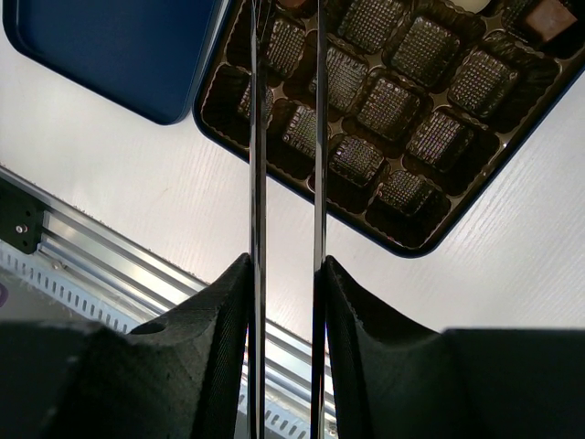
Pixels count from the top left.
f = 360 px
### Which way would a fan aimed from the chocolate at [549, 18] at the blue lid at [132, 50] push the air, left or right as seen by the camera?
left

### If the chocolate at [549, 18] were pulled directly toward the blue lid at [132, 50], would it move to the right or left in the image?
left

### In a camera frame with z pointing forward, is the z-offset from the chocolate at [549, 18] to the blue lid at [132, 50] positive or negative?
positive

